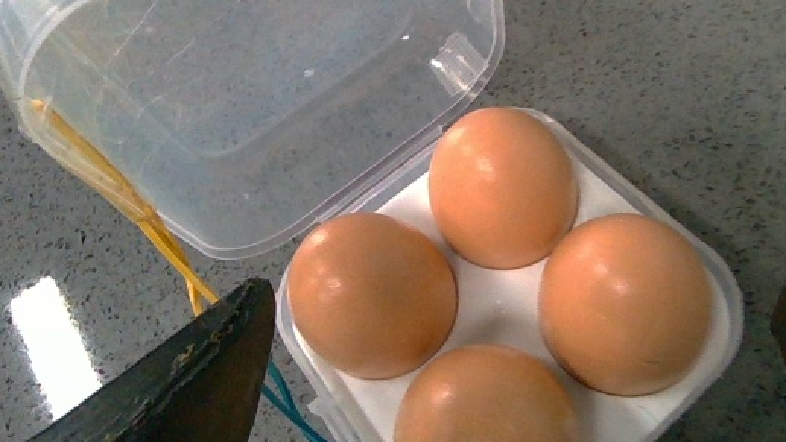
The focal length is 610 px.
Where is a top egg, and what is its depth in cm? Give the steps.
Position in the image: (500, 172)
Opposite edges: (503, 108), (503, 268)
Size in pixels = 268 - 108 = 160 px
Actual size ~ 4.3 cm
Depth = focal length * actual size / size in pixels = 610 * 4.3 / 160 = 16.4 cm
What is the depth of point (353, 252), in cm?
14.9
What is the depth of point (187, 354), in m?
0.078
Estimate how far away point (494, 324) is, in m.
0.162
